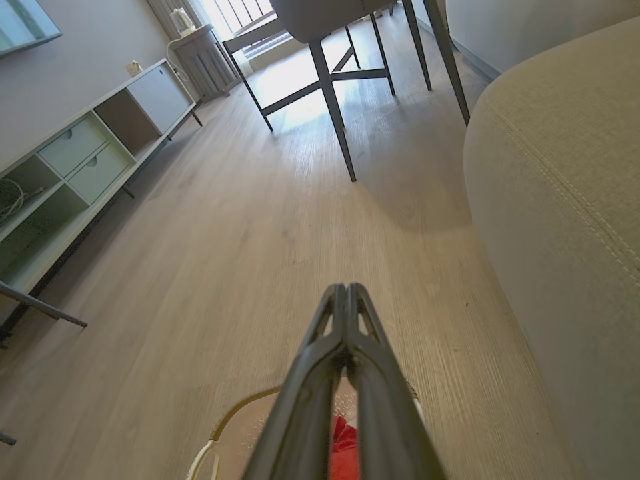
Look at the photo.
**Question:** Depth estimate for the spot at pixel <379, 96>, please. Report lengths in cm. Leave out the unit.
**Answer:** 153.2

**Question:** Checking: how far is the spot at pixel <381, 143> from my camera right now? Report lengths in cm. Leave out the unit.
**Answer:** 120.3

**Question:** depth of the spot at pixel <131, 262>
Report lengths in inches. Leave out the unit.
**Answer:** 56.9

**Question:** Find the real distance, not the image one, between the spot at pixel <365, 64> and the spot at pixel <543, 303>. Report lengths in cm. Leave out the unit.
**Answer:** 190.9

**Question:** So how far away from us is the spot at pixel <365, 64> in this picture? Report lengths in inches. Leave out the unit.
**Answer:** 74.3

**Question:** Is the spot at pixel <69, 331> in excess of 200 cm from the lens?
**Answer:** no

